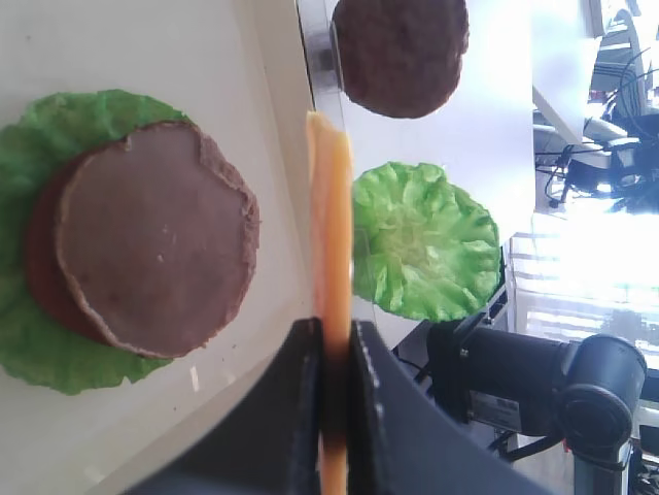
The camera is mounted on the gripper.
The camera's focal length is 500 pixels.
(1) In this picture, how far from the camera is pixel [619, 290]?
A) 1964 millimeters
B) 3617 millimeters
Solution: B)
(2) In this picture, how far from the camera is pixel [251, 339]?
A) 488 millimeters
B) 296 millimeters
Solution: B)
(3) In this picture, how far from the camera is pixel [533, 430]?
A) 488 millimeters
B) 753 millimeters
Solution: A)
(4) In this picture, how far from the camera is pixel [43, 96]?
A) 301 millimeters
B) 204 millimeters
Solution: B)
(5) In this picture, how far from the camera is pixel [28, 190]?
A) 180 millimeters
B) 309 millimeters
C) 105 millimeters
D) 530 millimeters
Solution: A)
(6) In this picture, how far from the camera is pixel [612, 193]?
A) 1393 millimeters
B) 2281 millimeters
Solution: A)
